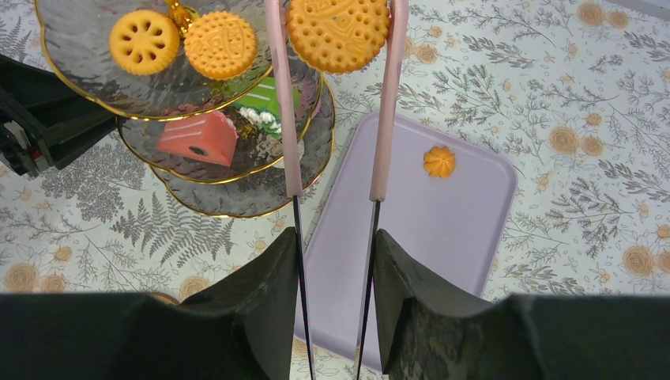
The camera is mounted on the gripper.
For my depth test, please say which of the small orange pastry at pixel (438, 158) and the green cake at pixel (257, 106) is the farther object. the small orange pastry
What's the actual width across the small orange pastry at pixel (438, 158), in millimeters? 40 mm
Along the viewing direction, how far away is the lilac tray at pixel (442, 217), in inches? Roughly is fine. 17 in
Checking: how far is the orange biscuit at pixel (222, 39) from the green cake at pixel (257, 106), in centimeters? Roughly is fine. 8 cm
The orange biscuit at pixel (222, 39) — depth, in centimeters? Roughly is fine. 22 cm
